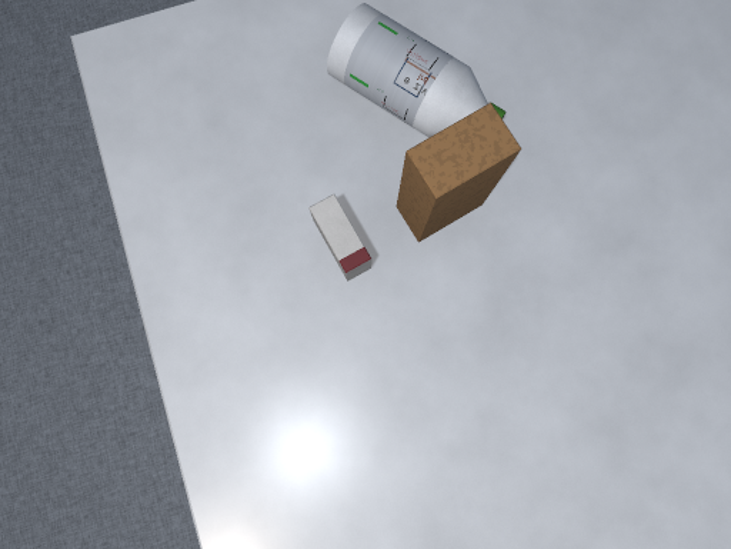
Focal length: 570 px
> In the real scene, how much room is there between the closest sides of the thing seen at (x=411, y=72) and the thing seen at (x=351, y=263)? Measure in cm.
approx. 7 centimetres
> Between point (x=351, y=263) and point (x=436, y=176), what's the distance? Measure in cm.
approx. 9 centimetres
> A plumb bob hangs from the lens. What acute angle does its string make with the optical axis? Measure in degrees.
approx. 9 degrees
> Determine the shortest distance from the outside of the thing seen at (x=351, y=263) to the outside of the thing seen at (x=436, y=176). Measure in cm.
approx. 4 centimetres
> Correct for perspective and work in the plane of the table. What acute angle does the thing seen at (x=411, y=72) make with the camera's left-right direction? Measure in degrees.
approx. 34 degrees
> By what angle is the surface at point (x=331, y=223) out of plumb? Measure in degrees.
approx. 90 degrees
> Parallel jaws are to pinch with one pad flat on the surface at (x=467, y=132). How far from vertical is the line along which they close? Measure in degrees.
approx. 0 degrees
